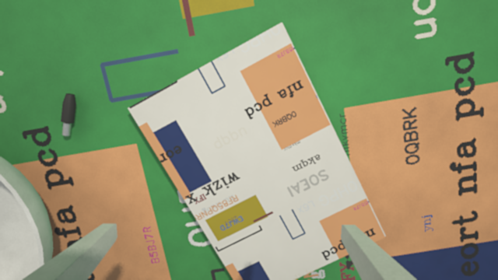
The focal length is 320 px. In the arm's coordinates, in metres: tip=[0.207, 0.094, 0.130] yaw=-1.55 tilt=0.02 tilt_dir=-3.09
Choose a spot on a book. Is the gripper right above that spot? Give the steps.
Book: pixel (258, 161)
Where the gripper would land: (237, 157)
Gap right in the picture: about 0.016 m
Gap up in the picture: about -0.002 m
Picture right, in the arm's axes = (cos(yaw), sin(yaw)) = (cos(-1.55), sin(-1.55)) = (0.021, -1.000)
Picture up, in the arm's axes = (-sin(yaw), cos(yaw)) = (1.000, 0.021)
Move = gap right * picture right + gap up * picture up = 0.016 * (0.021, -1.000) + (-0.002) * (1.000, 0.021) = (-0.002, -0.016) m
Goal = tip + move = (0.207, 0.094) + (-0.002, -0.016) = (0.205, 0.078) m
Length of the move = sqrt((-0.002)^2 + (-0.016)^2) = 0.016 m
Lined up (within 0.02 m)? 0.016 < 0.02, so yes
